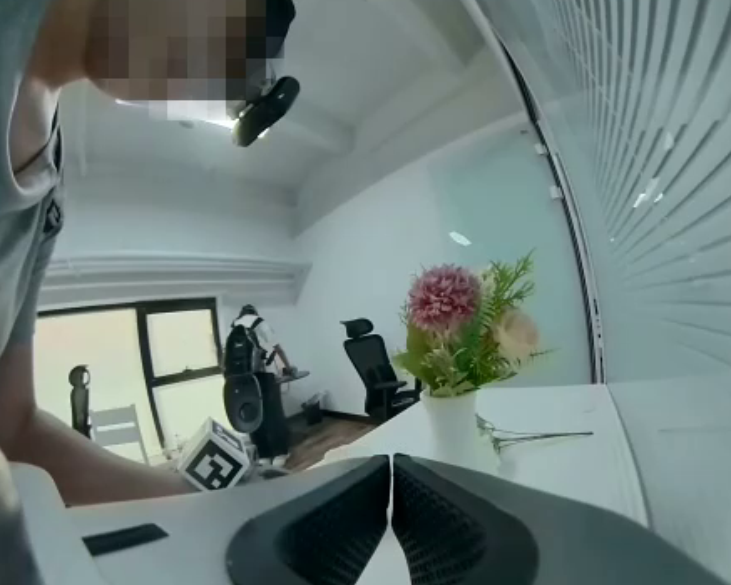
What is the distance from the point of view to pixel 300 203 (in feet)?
11.442

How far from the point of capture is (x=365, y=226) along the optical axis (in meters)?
2.586

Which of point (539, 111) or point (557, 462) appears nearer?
point (557, 462)

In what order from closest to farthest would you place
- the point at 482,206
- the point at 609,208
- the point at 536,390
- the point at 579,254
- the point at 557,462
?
the point at 557,462, the point at 609,208, the point at 536,390, the point at 579,254, the point at 482,206

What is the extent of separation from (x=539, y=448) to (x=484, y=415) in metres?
0.233

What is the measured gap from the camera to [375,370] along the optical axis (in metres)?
1.986

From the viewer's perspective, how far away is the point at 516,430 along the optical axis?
450 millimetres

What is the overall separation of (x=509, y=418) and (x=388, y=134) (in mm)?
2724

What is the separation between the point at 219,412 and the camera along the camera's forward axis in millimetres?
2658

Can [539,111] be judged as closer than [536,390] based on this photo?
No

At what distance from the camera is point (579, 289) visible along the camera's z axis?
1258mm

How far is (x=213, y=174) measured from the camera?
9.382 feet

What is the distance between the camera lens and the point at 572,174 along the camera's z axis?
579 millimetres

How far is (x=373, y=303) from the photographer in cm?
248.7

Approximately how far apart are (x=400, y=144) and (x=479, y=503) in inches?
107.84

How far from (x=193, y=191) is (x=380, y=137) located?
219.4cm

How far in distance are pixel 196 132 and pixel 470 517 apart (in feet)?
11.105

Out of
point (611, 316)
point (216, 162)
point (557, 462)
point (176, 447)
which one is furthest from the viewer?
point (216, 162)

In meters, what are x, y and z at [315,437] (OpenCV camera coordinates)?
(-0.577, 1.557, 2.474)

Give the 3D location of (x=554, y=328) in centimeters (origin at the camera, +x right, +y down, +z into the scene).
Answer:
(121.4, 20.4, 135.8)

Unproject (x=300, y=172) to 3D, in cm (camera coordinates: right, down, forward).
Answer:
(-90.2, -164.3, 335.1)

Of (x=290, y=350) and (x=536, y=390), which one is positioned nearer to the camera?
(x=536, y=390)

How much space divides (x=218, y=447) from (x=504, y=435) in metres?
0.530
